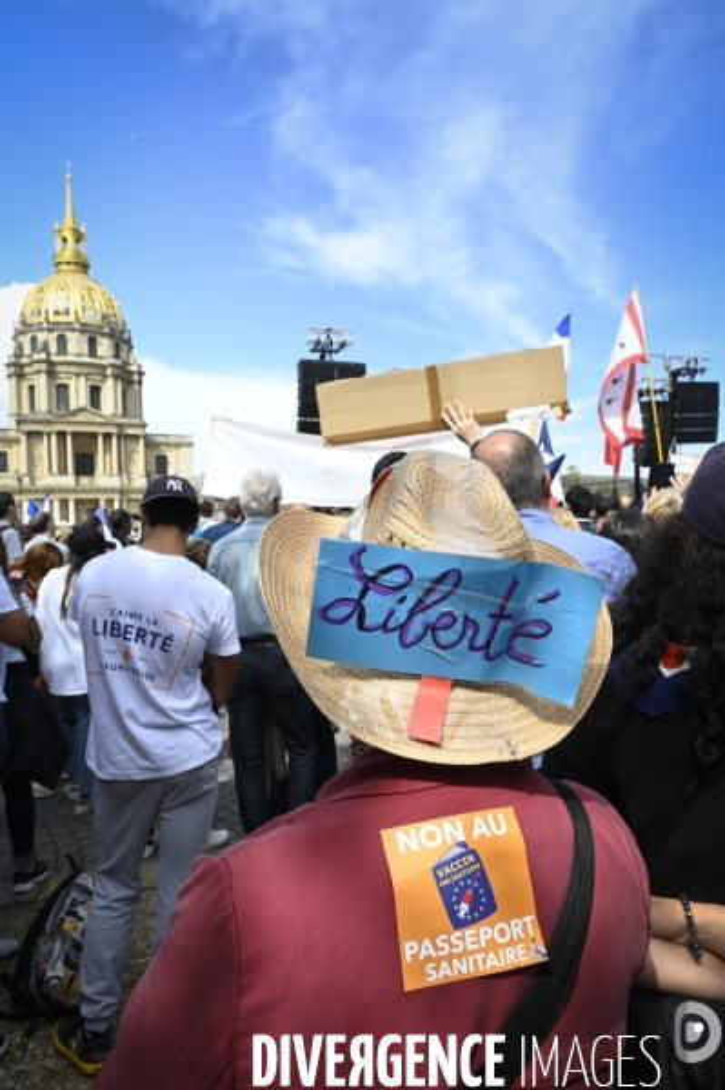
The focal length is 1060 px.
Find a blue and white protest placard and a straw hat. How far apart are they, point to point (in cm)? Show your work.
Blue and white protest placard: pixel (453, 614), depth ≈ 125.6 cm
Straw hat: pixel (435, 527), depth ≈ 128.2 cm
Offset in the image plane ≈ 10.6 cm
Depth offset = 128.2 - 125.6 = 2.6 cm
Straight-line distance = √(offset in the image plane² + depth offset²) = √(10.6² + 2.6²) = 10.9 cm
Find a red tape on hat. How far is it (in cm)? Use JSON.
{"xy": [429, 709], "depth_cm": 122.8}
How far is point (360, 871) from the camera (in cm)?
116.0
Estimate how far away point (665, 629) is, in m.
1.548
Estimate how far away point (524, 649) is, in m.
1.276
